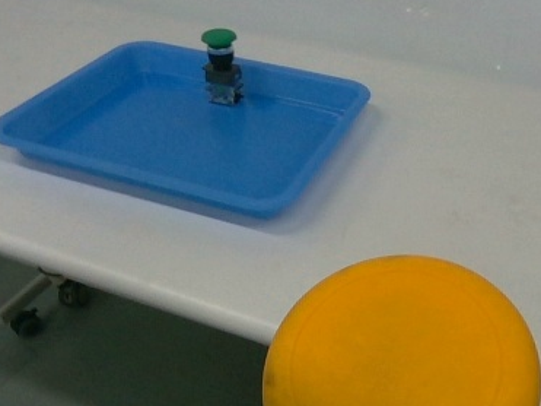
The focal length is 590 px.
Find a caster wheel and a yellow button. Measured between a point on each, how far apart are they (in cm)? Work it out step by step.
Caster wheel: at (26, 324), depth ~ 130.1 cm
Yellow button: at (403, 376), depth ~ 7.2 cm
Offset in the image plane ~ 72.2 cm
Depth offset = 130.1 - 7.2 = 122.9 cm
Distance = sqrt(offset in the image plane**2 + depth offset**2) = sqrt(72.2**2 + 122.9**2) = 142.5 cm
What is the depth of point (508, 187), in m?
0.557
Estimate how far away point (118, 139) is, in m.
0.591
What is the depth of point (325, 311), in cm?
7.8
